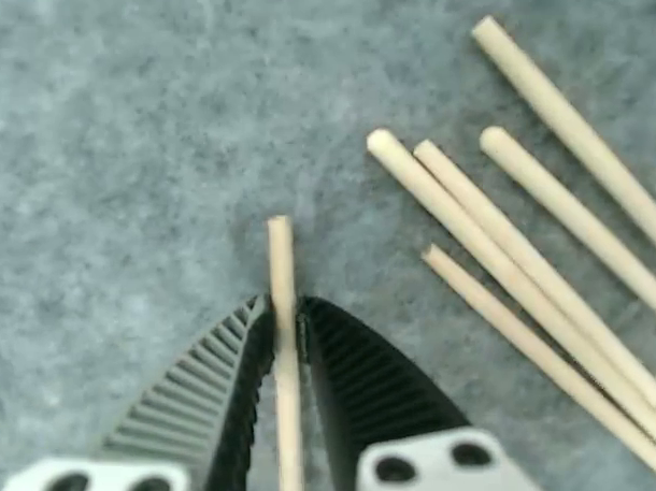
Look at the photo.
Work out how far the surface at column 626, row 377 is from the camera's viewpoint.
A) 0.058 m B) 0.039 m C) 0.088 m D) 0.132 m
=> D)
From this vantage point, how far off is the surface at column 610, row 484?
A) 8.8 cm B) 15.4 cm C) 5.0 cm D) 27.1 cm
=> B)
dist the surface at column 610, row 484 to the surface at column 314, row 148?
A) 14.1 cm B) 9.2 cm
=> A)
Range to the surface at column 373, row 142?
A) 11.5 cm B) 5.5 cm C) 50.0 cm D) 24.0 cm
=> A)
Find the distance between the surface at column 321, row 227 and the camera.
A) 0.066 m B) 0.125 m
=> B)
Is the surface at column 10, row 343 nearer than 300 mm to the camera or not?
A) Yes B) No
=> A)
